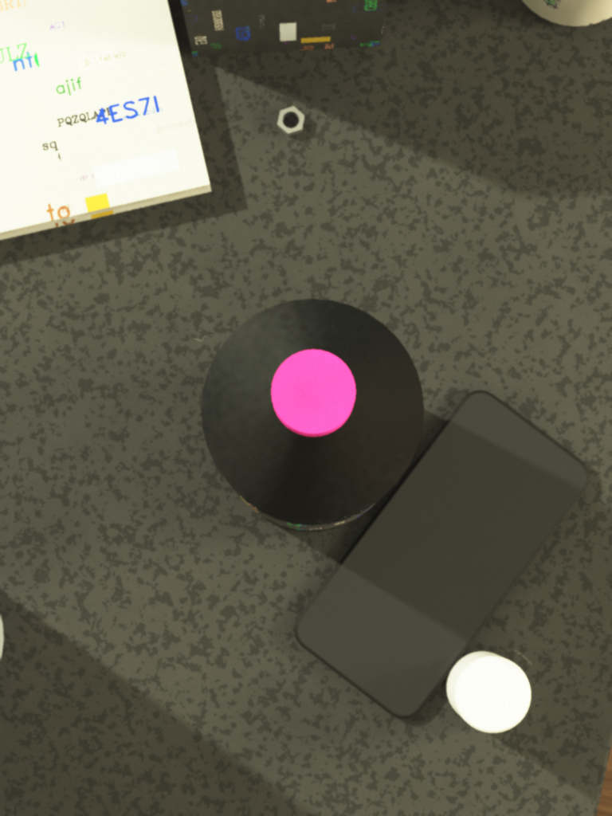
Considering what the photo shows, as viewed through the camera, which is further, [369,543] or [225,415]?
[369,543]

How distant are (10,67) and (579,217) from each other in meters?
0.302

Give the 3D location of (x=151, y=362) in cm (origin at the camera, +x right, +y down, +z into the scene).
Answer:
(-8.0, -2.4, 100.8)

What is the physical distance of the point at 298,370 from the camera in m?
0.696

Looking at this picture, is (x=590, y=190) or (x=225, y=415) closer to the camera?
(x=225, y=415)

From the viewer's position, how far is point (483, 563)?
992mm

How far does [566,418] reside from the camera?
1.006 meters

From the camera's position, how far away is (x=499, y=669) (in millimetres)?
937

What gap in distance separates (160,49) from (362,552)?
27.6cm

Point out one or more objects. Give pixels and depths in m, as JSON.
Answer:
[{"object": "bottle", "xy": [312, 413], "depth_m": 0.694}]

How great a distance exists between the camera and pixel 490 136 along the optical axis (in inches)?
40.08

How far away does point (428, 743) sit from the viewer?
993mm

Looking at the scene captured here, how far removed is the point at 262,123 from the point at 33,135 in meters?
0.118

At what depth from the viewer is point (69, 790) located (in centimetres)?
99.1

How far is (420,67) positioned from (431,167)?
53mm

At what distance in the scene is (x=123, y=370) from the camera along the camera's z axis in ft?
3.307

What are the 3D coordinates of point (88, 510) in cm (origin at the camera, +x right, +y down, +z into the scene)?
(-11.1, 5.2, 100.2)
